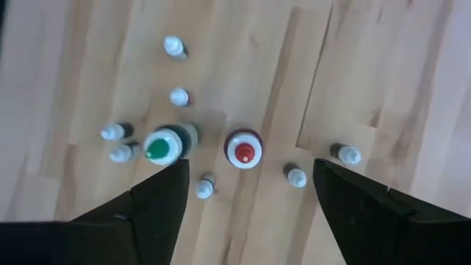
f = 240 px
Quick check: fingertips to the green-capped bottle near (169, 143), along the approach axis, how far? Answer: 3.0 in more.
